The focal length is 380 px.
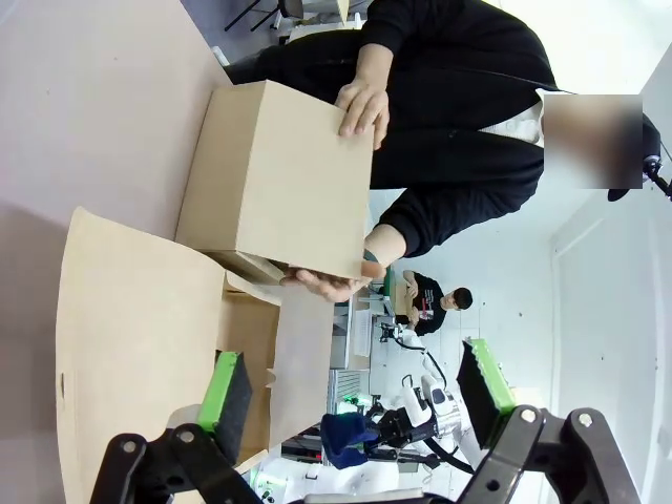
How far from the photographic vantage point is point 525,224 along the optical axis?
3.41 m

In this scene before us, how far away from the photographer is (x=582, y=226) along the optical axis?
2.87 meters

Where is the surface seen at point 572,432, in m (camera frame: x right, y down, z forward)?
(0.063, 0.046, 0.080)

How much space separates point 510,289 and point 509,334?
441 millimetres

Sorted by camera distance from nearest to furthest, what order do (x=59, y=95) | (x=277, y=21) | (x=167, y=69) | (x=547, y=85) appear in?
(x=59, y=95), (x=167, y=69), (x=547, y=85), (x=277, y=21)

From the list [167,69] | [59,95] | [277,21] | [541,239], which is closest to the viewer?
[59,95]

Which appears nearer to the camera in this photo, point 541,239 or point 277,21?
point 277,21

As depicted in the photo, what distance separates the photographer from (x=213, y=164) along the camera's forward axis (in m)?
0.44

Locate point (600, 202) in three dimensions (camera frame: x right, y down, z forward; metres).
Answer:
(2.150, -0.451, 2.558)

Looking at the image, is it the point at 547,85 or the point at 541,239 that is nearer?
the point at 547,85

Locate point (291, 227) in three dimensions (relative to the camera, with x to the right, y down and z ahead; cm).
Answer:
(-5.6, -3.8, 47.9)

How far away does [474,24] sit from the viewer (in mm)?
606

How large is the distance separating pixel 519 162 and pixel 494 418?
686 millimetres

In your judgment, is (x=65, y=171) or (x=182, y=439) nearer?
(x=182, y=439)

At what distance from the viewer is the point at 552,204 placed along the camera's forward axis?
3.03m

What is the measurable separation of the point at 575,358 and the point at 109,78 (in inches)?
134.22

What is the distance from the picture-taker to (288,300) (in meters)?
0.82

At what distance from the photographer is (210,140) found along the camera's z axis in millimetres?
452

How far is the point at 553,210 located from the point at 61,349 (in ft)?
12.08

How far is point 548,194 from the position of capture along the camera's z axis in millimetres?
2951

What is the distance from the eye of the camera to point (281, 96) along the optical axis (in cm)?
47.9

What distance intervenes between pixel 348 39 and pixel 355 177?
13.48 inches

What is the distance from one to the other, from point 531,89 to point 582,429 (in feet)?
2.33
